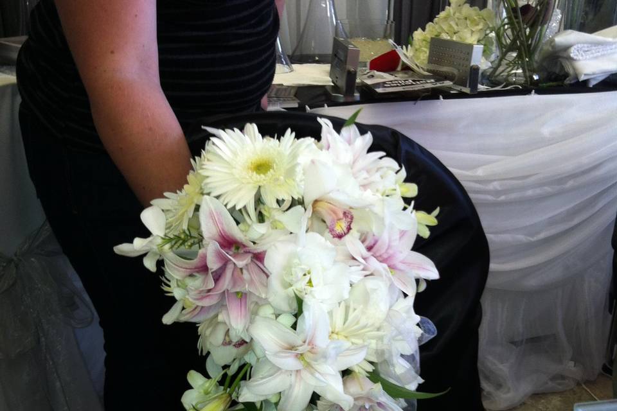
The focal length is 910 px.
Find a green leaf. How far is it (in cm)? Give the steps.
Location: (400, 390)
Edge pixels: (368, 378), (443, 394)
Apparent size = √((443 - 368)² + (394 - 378)²) = 77 px
Actual size ≈ 8.4 cm
Depth = focal length · actual size / apparent size = 910 · 8.4 / 77 = 99.3 cm
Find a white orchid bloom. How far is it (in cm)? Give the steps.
Location: (305, 273)
Edge pixels: (266, 268), (349, 279)
Apparent size = √((349 - 266)² + (279 - 268)²) = 84 px
Actual size ≈ 8.5 cm
Depth = focal length · actual size / apparent size = 910 · 8.5 / 84 = 92.1 cm
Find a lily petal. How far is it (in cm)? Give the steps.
Location: (273, 335)
Edge pixels: (250, 325), (300, 345)
Apparent size = √((300 - 250)² + (345 - 325)²) = 54 px
Actual size ≈ 5.5 cm
Depth = focal length · actual size / apparent size = 910 · 5.5 / 54 = 92.7 cm
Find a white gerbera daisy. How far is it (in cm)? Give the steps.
Location: (252, 167)
Edge pixels: (202, 166), (301, 170)
Apparent size = √((301 - 202)² + (170 - 166)²) = 99 px
Actual size ≈ 10.6 cm
Depth = focal length · actual size / apparent size = 910 · 10.6 / 99 = 97.4 cm
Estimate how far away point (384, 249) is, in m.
1.001
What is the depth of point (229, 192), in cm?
96.3
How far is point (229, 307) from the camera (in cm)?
95.2
